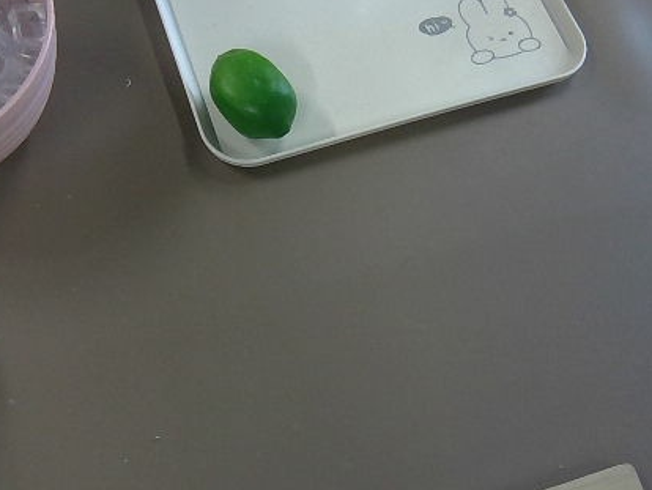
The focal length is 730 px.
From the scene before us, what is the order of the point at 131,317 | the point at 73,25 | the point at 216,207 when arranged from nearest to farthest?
the point at 131,317, the point at 216,207, the point at 73,25

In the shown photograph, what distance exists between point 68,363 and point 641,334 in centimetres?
37.4

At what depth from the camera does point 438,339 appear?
48.0 cm

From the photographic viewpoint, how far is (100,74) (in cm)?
53.6

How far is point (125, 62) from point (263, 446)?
29.6 cm

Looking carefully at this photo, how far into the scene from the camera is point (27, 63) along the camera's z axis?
454 mm

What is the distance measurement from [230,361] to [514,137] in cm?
26.4

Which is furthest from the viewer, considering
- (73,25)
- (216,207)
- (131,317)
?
(73,25)

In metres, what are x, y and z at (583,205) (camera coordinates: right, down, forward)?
(0.185, -0.028, 0.526)

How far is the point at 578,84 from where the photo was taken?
1.855 ft

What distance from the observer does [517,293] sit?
0.496m

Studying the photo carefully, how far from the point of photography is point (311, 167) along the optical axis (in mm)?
521

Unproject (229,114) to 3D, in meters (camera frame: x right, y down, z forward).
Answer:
(-0.065, -0.088, 0.496)

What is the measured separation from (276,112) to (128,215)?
0.399 ft

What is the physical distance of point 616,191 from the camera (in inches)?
20.97

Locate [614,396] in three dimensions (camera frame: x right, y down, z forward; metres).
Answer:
(0.188, 0.098, 0.475)

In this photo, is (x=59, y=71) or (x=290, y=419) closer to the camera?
(x=290, y=419)

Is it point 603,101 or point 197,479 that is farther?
point 603,101

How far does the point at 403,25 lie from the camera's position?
22.43 inches

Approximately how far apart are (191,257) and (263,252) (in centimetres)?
4.8

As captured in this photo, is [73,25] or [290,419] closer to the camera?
[290,419]

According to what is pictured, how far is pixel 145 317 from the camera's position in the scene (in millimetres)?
471

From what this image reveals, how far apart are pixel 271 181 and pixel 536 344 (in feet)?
0.691
